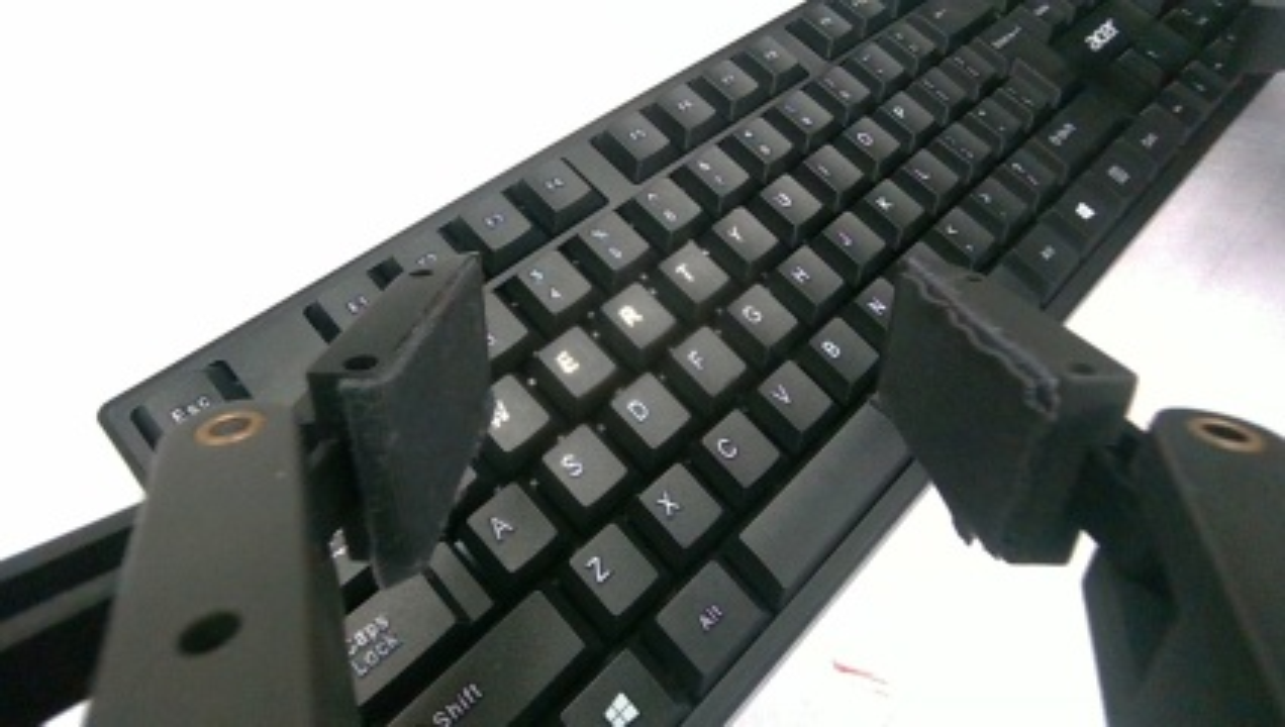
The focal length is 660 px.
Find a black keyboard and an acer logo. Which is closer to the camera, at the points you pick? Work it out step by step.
Black keyboard: pixel (974, 134), depth ≈ 20.2 cm
Acer logo: pixel (1107, 31), depth ≈ 24.3 cm
Compare the depths: 20.2 < 24.3
Closer: black keyboard
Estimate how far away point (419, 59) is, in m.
0.211
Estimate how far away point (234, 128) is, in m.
0.188
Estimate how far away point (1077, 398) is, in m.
0.074
